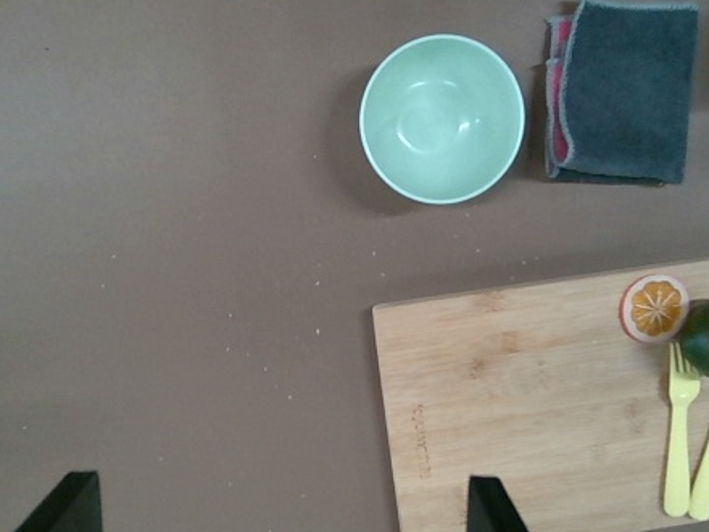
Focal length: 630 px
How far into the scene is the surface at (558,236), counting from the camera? 52.2cm
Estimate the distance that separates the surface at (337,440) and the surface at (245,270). 16.8cm
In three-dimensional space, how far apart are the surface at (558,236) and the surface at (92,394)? 41.3cm
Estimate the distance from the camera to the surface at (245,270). 51.0cm
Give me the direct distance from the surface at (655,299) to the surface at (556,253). 8.7cm
